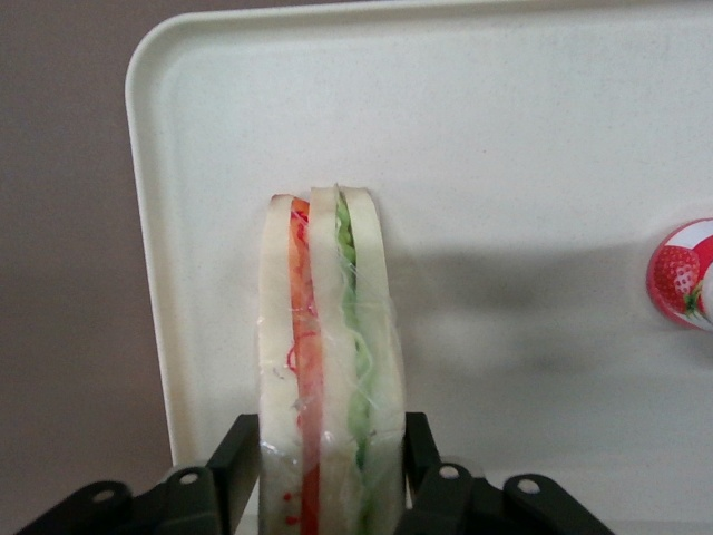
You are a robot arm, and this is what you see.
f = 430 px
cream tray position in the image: (535,134)
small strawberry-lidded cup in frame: Y
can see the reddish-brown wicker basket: N
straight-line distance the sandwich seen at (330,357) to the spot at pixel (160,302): 11.2 centimeters
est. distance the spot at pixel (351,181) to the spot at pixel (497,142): 6.7 centimeters
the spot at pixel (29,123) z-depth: 20.5 centimeters
